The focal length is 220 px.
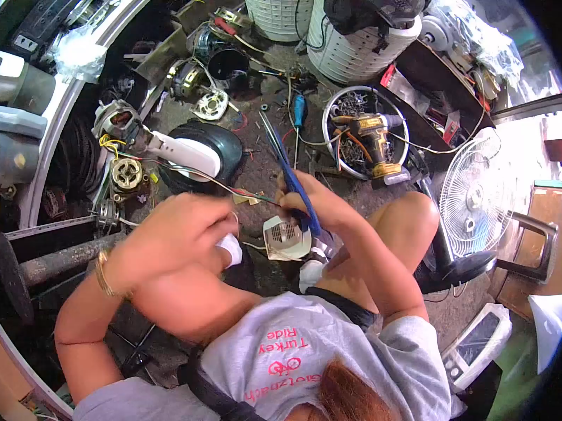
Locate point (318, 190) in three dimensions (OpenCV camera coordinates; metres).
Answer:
(0.053, -0.028, 0.301)

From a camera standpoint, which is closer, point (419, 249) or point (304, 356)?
point (304, 356)

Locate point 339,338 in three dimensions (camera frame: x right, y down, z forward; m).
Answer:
(0.078, 0.158, 0.230)

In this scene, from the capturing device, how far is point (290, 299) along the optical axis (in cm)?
36.7

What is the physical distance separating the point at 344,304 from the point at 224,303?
26.7cm

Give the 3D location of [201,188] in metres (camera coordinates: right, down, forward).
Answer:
(-0.245, -0.070, 0.642)

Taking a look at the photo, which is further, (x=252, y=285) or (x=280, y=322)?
(x=252, y=285)

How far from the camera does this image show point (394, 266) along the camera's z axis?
1.000ft

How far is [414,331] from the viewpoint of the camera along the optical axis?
20.8cm

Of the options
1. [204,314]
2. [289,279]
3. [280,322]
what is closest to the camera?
[280,322]

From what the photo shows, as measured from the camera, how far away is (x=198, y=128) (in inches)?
26.31

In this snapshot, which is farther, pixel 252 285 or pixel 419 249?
pixel 252 285

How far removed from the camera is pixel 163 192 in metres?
0.708

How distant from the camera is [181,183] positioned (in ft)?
2.152

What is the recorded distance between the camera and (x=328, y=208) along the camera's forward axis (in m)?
0.292

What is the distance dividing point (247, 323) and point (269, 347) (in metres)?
0.064

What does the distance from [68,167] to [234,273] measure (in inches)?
27.62

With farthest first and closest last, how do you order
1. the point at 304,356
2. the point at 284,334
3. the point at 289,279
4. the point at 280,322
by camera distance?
the point at 289,279 > the point at 280,322 > the point at 284,334 > the point at 304,356

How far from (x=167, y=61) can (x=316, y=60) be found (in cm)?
50.0

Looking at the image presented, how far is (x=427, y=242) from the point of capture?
39.5 centimetres

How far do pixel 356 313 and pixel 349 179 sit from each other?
43.3 cm

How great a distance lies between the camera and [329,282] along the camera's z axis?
0.487 m

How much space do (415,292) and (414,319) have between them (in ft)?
0.284
